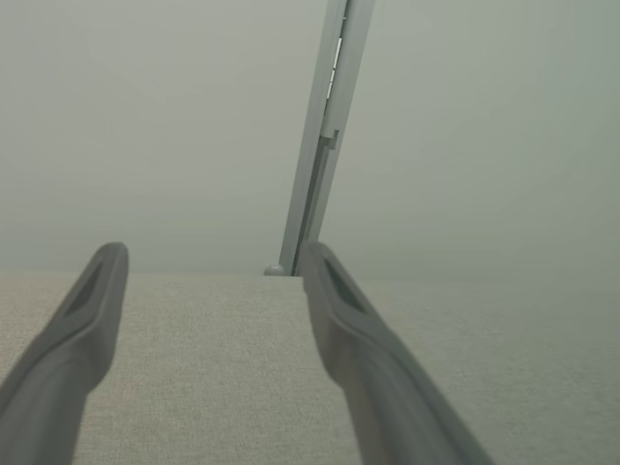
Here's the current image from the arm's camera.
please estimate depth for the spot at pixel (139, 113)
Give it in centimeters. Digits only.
65.1
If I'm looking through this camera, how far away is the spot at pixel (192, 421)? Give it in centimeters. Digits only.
27.8
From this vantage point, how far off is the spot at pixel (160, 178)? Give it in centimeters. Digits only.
70.5
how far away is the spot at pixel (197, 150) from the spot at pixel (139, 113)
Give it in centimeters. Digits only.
11.3
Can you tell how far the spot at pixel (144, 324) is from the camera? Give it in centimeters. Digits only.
36.3
